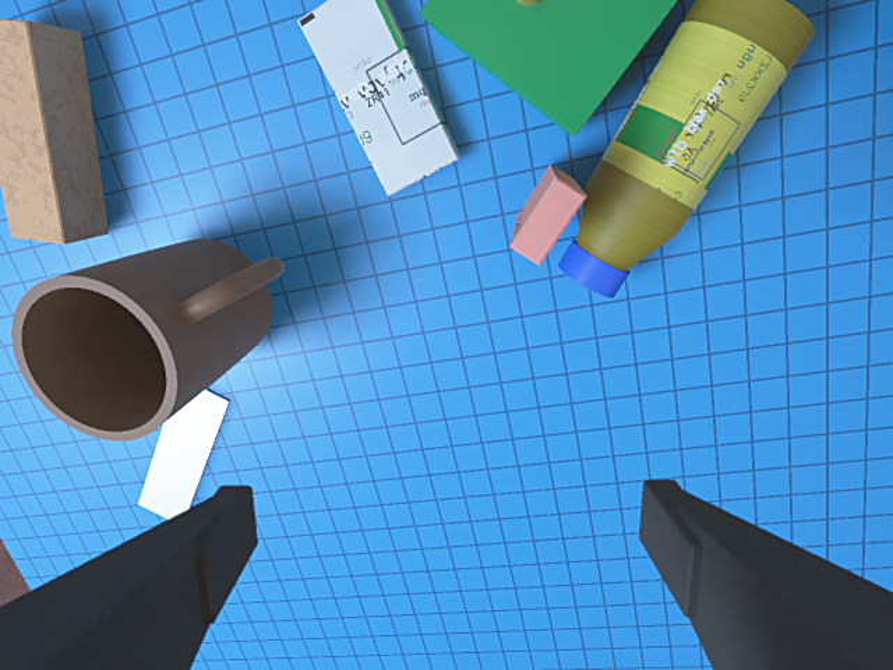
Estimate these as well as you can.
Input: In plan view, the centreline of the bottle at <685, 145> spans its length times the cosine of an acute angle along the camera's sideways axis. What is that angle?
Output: 63°.
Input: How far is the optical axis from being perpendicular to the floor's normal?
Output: 68°.
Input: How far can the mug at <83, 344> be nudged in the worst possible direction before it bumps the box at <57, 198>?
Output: 3.1 cm.
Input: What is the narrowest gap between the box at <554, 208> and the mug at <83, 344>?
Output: 10.8 cm.
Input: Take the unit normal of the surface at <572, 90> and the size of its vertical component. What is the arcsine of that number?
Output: 90°.
